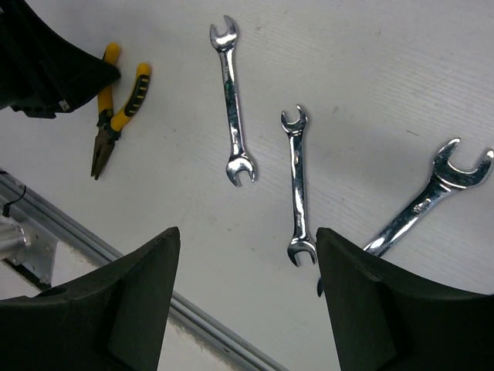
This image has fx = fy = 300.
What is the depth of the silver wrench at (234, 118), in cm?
28.0
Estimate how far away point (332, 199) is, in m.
0.270
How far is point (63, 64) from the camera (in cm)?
28.1
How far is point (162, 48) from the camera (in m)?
0.314
